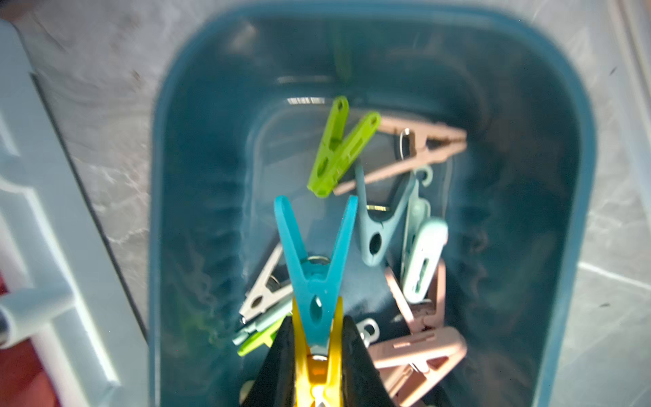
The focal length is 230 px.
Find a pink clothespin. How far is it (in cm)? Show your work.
Position in the image: (423, 130)
Edges: (404, 119), (418, 166)
Size in the image = sqrt((418 - 404)^2 + (166 - 119)^2) = 49 px
True size: about 2.6 cm
Distance from the camera = focal length * true size / size in the image = 230 * 2.6 / 49 = 12.2 cm
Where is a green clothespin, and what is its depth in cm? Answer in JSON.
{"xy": [337, 153], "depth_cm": 13.6}
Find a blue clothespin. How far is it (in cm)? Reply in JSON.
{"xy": [322, 300], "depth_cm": 7.9}
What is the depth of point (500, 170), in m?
0.11
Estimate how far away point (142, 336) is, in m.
0.18
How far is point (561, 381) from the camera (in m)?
0.15
